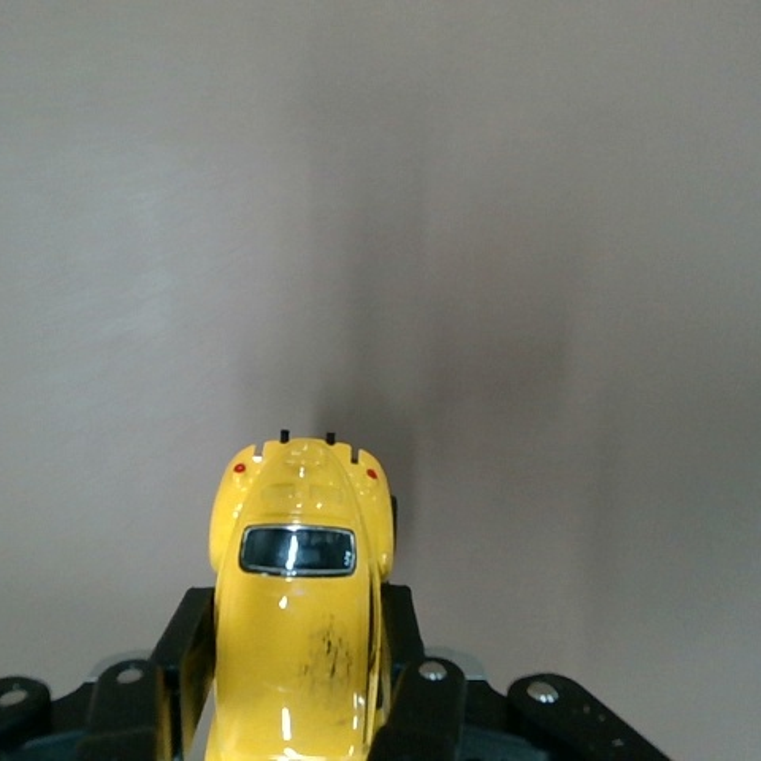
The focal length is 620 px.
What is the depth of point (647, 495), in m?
0.308
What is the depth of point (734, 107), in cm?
28.6
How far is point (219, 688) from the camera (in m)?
0.136
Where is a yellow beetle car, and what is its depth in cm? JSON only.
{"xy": [298, 620], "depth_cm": 13.3}
